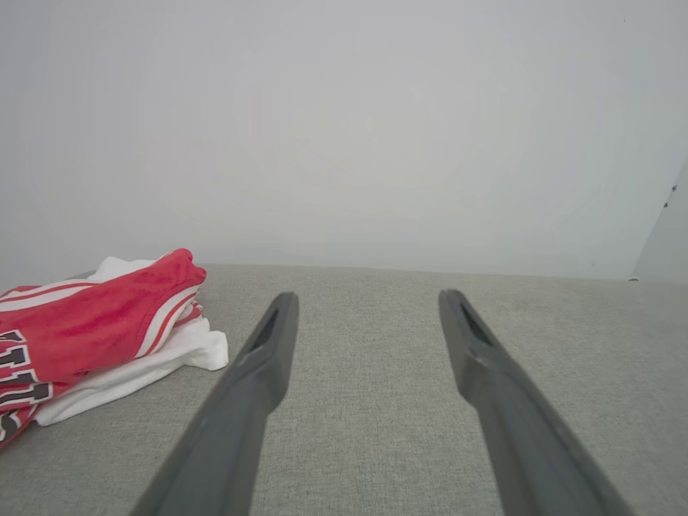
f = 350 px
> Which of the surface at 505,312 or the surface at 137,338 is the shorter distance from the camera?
the surface at 137,338
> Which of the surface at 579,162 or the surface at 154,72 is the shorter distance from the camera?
the surface at 154,72
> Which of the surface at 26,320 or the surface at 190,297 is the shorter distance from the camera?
the surface at 26,320
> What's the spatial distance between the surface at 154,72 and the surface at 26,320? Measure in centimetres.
around 38.3 centimetres
